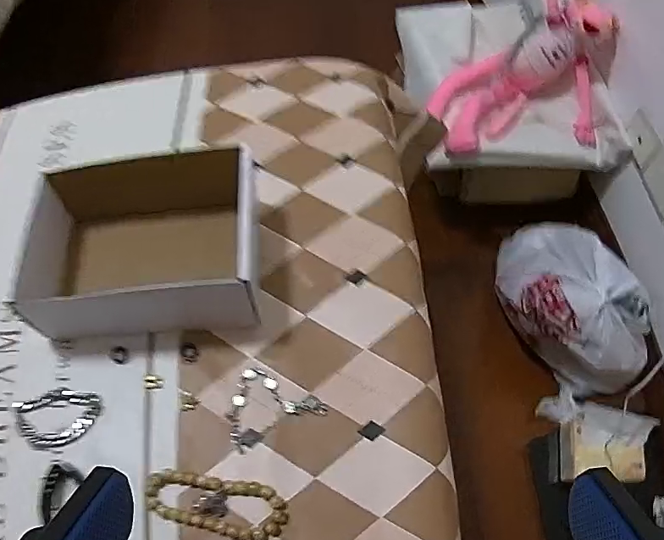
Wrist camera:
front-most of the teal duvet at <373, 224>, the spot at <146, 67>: Teal duvet not visible
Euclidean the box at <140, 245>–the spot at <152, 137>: 13.0 cm
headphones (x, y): Can't see any headphones
